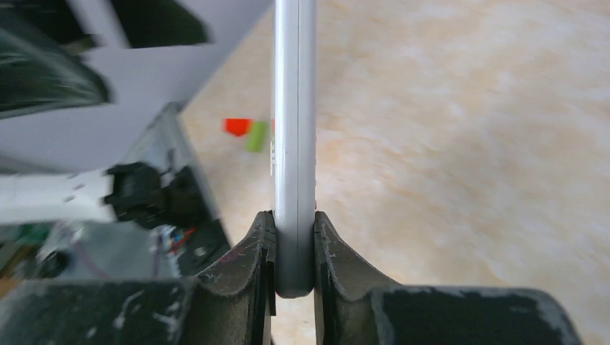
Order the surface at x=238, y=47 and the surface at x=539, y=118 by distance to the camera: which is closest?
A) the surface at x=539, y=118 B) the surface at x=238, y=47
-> A)
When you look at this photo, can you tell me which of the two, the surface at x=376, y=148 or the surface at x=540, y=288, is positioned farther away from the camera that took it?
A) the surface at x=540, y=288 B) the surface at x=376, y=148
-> B)
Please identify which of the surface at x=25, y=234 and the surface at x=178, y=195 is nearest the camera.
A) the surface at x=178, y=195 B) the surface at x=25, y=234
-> A)
